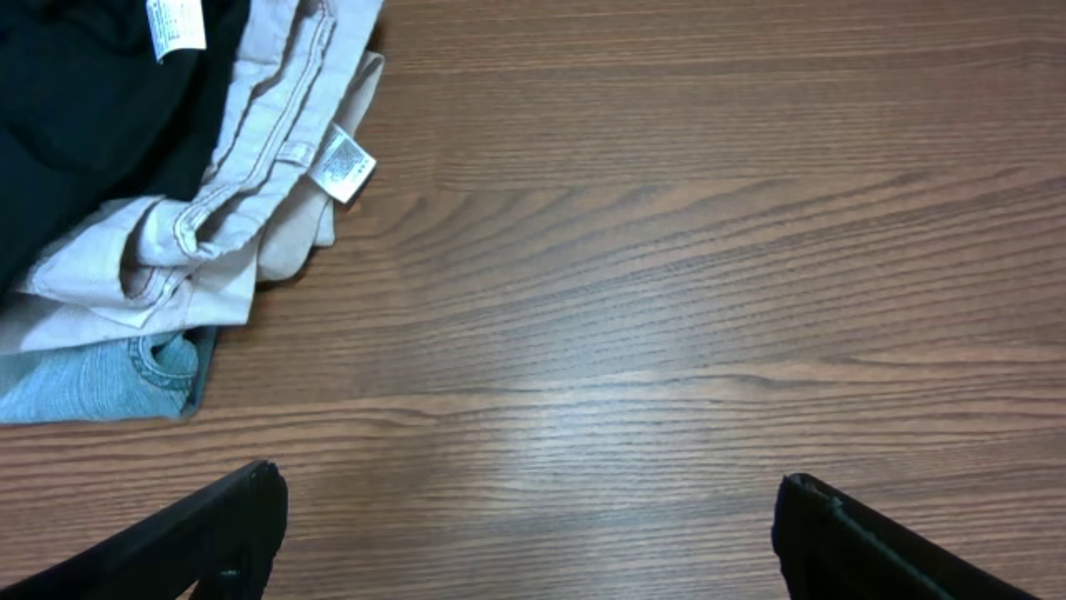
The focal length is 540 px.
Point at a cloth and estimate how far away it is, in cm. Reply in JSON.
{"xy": [135, 377], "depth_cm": 25.4}
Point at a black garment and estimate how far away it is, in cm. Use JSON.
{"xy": [109, 114], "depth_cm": 23.6}
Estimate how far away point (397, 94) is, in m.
0.355
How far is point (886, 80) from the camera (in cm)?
38.3
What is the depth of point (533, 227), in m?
0.336
